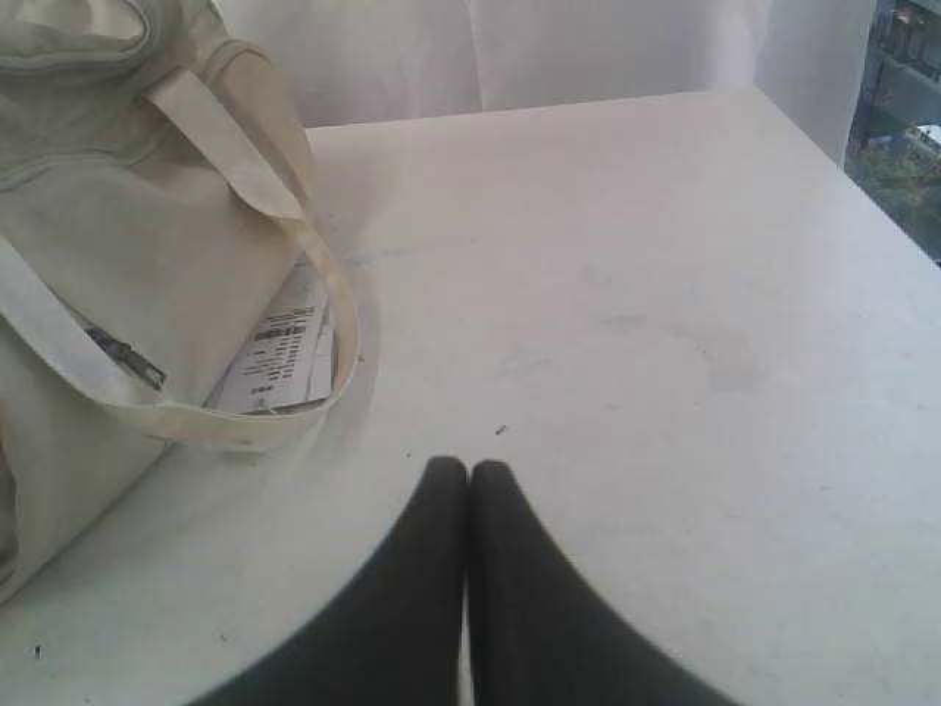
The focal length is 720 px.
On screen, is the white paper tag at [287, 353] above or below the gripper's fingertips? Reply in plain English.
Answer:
The white paper tag at [287, 353] appears above the gripper's fingertips in the picture.
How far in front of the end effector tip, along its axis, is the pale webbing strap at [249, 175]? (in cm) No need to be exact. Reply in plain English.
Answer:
I'd say 29 cm.
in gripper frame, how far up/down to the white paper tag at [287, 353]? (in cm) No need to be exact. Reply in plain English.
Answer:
Move the gripper 9 cm down.
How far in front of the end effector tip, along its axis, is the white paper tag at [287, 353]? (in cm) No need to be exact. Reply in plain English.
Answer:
I'd say 28 cm.
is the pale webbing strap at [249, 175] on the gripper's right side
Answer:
No
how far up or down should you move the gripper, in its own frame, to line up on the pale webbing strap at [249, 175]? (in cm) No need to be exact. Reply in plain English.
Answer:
Shift 1 cm up to line up.
